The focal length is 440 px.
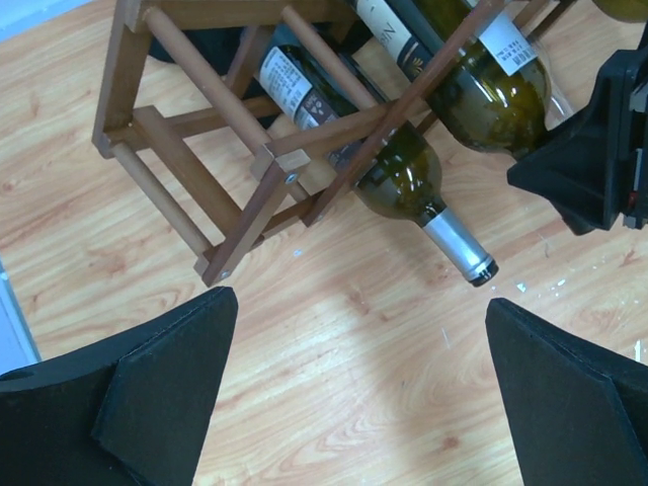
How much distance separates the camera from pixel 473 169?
444 mm

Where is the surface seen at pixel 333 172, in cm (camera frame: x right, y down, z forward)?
(1.1, -7.3, 45.6)

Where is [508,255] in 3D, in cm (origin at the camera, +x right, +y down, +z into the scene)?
(19.0, 1.3, 43.4)

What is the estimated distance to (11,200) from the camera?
1.602ft

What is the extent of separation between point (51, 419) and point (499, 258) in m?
0.431

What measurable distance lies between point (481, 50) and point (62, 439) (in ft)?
0.937

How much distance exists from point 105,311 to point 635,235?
55.5cm

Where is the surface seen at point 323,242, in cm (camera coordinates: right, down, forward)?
(0.1, -0.1, 45.4)

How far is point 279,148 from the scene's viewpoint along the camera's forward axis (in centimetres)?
21.3

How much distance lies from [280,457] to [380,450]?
10.0 cm

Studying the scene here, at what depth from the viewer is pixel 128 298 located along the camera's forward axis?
18.46 inches

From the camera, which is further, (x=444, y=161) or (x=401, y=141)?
(x=444, y=161)

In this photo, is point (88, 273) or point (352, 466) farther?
point (88, 273)

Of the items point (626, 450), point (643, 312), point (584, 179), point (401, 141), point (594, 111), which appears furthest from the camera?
point (643, 312)

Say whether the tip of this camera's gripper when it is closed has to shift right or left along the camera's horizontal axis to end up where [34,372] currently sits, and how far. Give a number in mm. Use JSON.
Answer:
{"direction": "left", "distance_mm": 63}

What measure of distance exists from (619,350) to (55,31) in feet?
2.252

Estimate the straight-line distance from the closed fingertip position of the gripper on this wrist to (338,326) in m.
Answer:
0.304

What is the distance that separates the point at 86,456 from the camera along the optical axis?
7.3 cm

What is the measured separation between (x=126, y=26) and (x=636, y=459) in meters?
0.272

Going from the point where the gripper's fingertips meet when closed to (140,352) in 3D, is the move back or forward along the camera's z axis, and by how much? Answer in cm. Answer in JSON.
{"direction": "back", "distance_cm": 5.8}

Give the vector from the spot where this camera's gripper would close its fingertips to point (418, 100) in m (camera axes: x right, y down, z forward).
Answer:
(0.048, -0.111, 0.126)

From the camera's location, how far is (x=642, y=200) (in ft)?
0.713

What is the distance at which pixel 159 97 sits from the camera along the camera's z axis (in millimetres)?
482

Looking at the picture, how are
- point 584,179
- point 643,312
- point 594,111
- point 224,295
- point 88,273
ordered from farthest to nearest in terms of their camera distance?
point 88,273
point 643,312
point 584,179
point 594,111
point 224,295

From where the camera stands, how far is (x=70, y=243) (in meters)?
0.479

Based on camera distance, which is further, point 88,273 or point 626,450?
point 88,273

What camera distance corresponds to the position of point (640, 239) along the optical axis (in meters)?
0.422
